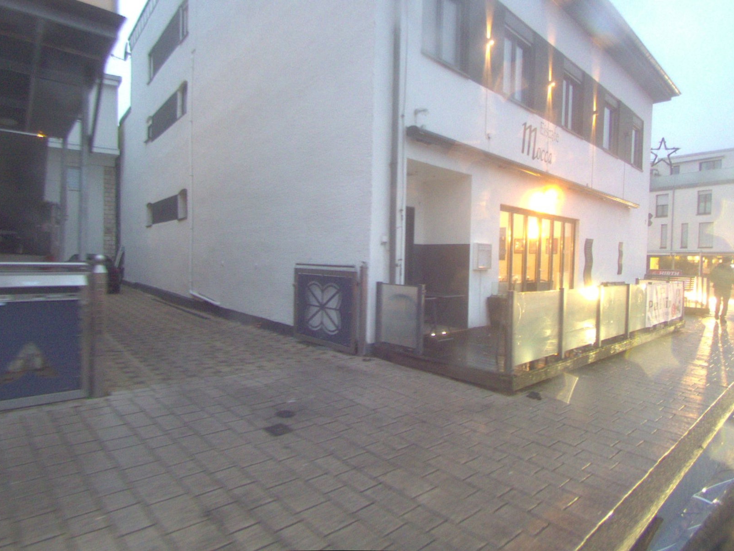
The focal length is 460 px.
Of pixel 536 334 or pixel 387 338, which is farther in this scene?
pixel 387 338

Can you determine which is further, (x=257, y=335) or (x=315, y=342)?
(x=257, y=335)

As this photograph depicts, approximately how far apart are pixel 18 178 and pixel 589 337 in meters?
12.1

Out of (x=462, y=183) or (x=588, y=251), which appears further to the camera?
(x=588, y=251)

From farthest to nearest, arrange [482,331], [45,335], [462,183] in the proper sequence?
[462,183], [482,331], [45,335]

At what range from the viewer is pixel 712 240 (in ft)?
152

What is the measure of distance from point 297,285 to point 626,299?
5.57 metres

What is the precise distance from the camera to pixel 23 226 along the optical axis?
1104cm

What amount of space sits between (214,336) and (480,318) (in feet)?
16.3

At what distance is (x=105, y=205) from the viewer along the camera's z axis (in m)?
22.2

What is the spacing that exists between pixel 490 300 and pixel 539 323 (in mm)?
3357

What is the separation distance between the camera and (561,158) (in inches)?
442

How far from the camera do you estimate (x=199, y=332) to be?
8.56m

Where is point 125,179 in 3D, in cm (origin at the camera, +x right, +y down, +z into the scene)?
(-1164, -442, 2123)

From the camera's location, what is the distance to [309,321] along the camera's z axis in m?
7.82

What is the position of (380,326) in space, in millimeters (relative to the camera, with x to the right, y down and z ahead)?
(179, 704, 6563)

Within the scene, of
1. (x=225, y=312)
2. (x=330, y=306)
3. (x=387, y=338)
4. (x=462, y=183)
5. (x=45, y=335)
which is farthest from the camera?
(x=225, y=312)

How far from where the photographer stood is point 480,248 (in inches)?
343

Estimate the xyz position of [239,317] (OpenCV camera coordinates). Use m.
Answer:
(-2.96, 0.94, 10.44)

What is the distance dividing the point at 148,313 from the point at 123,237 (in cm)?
1265

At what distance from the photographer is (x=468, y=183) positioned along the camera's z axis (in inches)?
338

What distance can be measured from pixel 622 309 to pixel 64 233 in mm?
23243

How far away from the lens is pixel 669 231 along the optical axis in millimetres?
49506
